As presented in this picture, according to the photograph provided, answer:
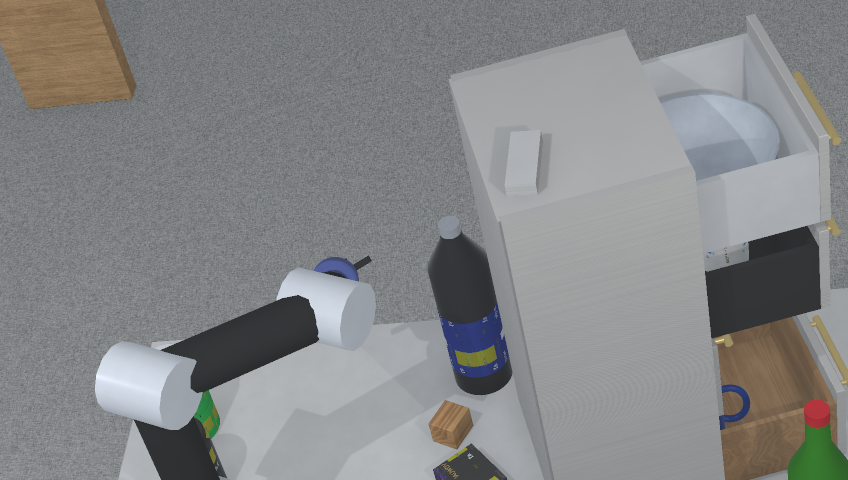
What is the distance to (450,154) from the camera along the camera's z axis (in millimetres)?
4021

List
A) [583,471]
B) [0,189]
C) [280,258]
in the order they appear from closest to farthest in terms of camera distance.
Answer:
[583,471], [280,258], [0,189]

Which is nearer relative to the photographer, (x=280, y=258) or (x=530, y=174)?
(x=530, y=174)

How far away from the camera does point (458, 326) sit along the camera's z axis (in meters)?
2.410

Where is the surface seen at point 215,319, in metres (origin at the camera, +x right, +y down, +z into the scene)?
(-0.464, 0.177, 3.759)

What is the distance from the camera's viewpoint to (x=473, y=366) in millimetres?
2465

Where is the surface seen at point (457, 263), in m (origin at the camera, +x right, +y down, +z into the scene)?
(0.046, 0.033, 2.342)

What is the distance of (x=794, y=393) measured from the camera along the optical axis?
7.819ft

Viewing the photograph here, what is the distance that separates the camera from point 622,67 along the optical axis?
2036mm

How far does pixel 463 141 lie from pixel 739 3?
7.531 feet

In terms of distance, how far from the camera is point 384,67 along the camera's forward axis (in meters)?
4.317

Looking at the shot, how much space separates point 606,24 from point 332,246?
38.08 inches

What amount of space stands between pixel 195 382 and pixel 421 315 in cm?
161.3

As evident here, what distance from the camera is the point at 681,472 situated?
2222 millimetres

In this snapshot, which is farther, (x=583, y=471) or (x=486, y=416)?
(x=486, y=416)

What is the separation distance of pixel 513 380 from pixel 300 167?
1.674 metres

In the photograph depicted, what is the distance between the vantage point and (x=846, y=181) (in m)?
3.711

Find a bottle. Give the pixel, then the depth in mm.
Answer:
[468,311], 2386 mm
